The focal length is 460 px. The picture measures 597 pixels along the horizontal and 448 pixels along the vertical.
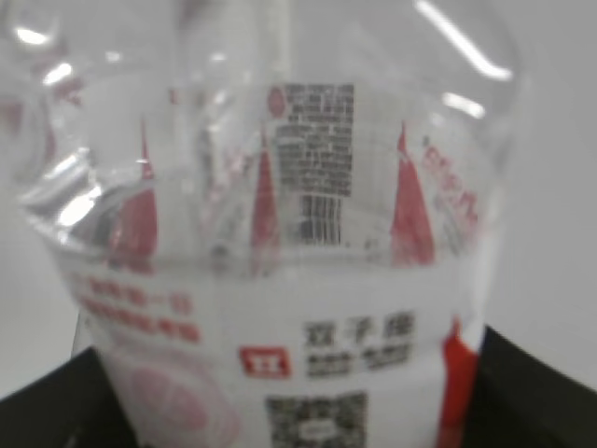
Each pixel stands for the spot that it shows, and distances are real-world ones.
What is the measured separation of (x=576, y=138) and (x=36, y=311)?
0.386m

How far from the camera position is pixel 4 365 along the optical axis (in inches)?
12.05

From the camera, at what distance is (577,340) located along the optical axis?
281 millimetres

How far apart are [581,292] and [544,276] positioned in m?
0.023

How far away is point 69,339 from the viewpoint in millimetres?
308

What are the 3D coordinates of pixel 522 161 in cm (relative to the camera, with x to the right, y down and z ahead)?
(15.2, -3.1, 31.5)

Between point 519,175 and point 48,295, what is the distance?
0.332m

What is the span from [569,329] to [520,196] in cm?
8.7

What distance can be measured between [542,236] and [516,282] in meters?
0.035

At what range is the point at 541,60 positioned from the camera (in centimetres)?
33.3

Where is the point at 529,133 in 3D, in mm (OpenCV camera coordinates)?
(158, -51, 319)

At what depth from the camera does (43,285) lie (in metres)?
0.320

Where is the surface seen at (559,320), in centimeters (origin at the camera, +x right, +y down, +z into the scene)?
(16.0, 7.0, 28.5)

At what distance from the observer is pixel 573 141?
0.314 meters

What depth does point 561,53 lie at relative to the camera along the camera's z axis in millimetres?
332

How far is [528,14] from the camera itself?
0.343m

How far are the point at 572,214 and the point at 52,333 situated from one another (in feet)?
1.158

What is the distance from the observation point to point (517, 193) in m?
0.309
